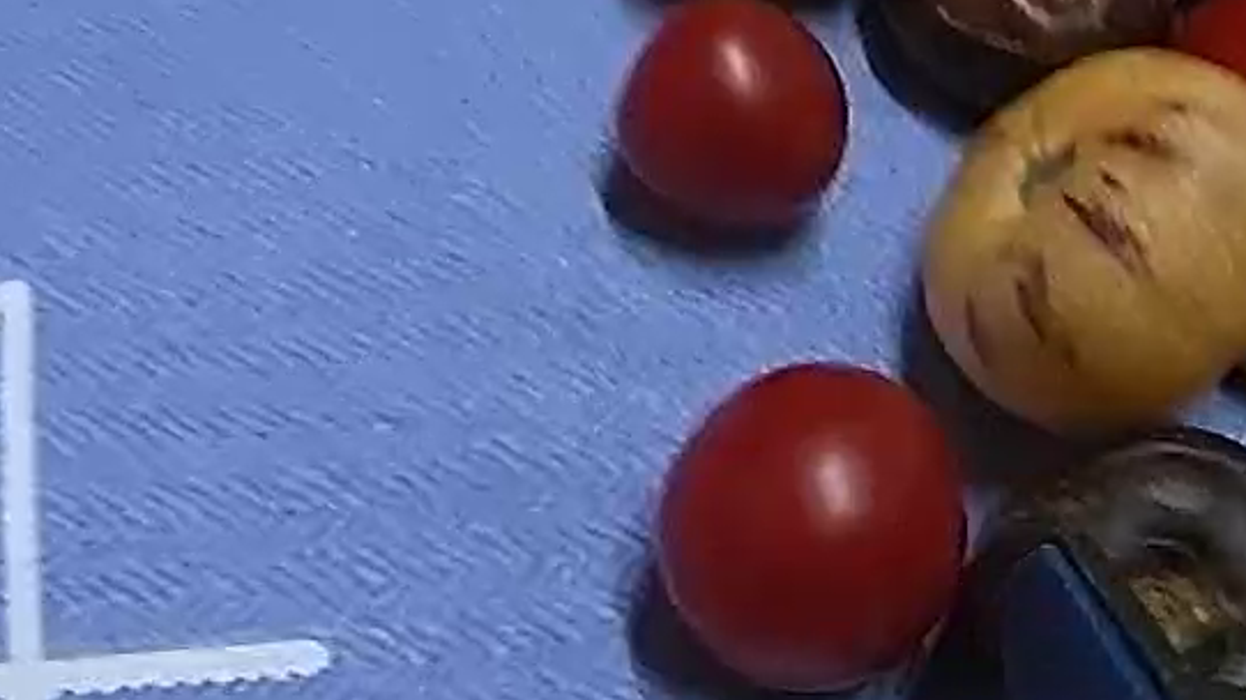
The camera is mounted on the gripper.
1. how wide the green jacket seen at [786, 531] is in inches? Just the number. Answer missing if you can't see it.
missing
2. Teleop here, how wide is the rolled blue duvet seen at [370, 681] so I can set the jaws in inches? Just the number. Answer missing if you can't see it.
missing
3. Could you estimate how far the red tomato seen at [814, 526] is from the camera in inches? Just the number. Answer missing if you can't see it.
4.8
